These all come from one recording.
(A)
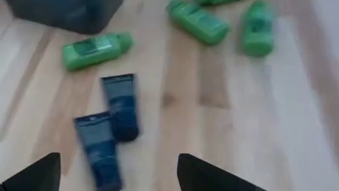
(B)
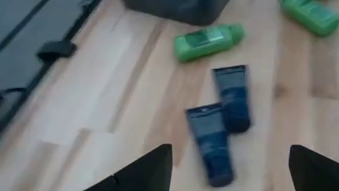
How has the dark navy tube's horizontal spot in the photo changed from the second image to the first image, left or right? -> left
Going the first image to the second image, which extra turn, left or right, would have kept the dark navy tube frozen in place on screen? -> right
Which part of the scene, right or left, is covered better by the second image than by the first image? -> left
